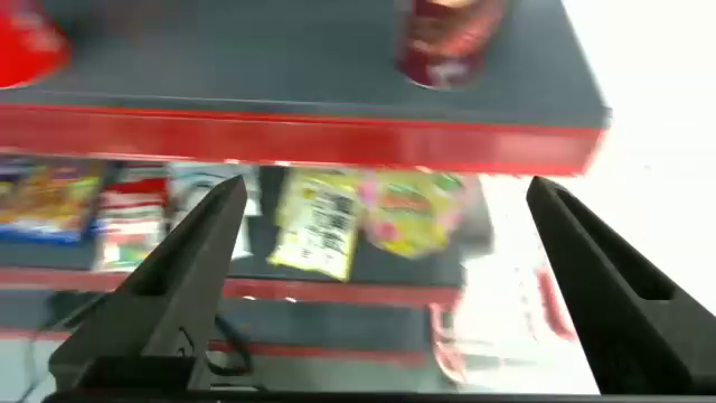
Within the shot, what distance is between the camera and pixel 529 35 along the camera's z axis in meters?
0.305

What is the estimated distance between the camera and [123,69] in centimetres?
28.7

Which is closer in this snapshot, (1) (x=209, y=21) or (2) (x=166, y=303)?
(2) (x=166, y=303)

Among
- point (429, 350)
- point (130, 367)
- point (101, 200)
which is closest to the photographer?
point (130, 367)

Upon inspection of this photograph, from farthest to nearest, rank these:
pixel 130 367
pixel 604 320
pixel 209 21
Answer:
pixel 209 21
pixel 604 320
pixel 130 367

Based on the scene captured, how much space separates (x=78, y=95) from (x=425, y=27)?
9.99 inches

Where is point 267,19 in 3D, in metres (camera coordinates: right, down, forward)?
(-0.075, -0.160, 0.320)

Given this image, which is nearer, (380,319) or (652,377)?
(652,377)

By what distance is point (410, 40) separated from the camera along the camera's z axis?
0.251m

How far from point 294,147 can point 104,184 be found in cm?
59.1

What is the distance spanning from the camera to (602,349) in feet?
0.275

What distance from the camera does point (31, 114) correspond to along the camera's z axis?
272mm

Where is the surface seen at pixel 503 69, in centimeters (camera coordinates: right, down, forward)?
(11.6, -10.3, 28.2)

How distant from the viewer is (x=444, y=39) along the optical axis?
23.9 cm

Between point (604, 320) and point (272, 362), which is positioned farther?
point (272, 362)

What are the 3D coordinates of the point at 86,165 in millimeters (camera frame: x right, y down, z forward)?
(-512, -73, 705)

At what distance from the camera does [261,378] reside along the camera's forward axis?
3.368 ft

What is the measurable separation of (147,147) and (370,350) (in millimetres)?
821

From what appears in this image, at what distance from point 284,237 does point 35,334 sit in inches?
33.31

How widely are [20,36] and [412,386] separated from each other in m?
1.060

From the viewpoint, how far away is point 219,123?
266mm

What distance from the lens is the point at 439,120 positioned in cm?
26.1

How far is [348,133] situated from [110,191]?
59.8 cm
